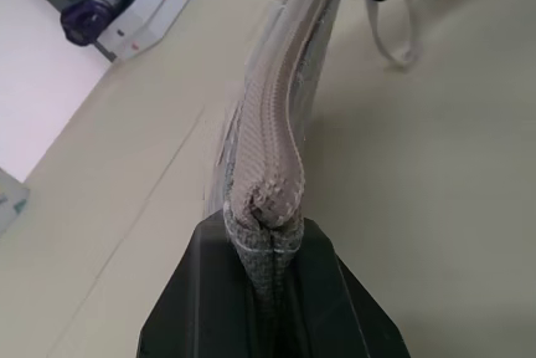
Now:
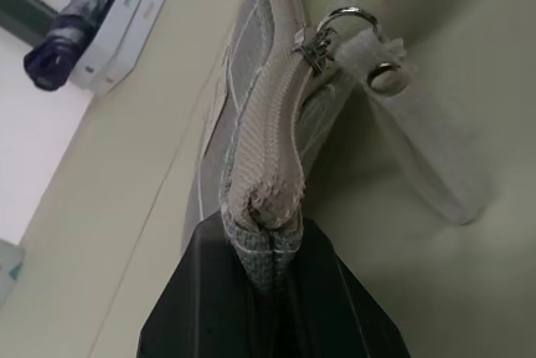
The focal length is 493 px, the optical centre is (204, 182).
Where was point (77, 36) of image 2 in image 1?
[114, 0]
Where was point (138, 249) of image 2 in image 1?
[162, 182]
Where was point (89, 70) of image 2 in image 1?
[120, 33]
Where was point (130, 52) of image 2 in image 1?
[161, 25]
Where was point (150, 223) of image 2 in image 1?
[176, 162]
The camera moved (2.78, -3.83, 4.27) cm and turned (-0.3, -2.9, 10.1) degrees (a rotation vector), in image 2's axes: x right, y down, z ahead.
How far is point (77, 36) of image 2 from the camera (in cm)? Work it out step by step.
Match in image 1: (114, 0)
Lens distortion: small
Corrected for the turn = (114, 0) rotated by (0.3, 2.9, -10.1) degrees = (109, 15)
Shift in x = 109 − 77 = 32 px
Pixels from centre = 109 − 204 = -95 px
Depth = (focal length × move right − pixels from centre × move ahead) / shift = (493 × 2.78 − (-95) × 4.27) / 32 = (1370.54 − (-405.65)) / 32 = 1776.19 / 32 = 55.5 cm
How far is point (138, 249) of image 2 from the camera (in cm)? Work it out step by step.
Match in image 1: (162, 182)
Lens distortion: small
Corrected for the turn = (162, 182) rotated by (0.3, 2.9, -10.1) degrees = (187, 185)
Shift in y = 185 − 249 = -64 px
Pixels from centre = 185 − 182 = 3 px
Depth = (focal length × move down − pixels from centre × move ahead) / shift = (493 × (-3.83) − 3 × 4.27) / (-64) = (-1888.19 − 12.81) / (-64) = -1901 / (-64) = 29.7 cm
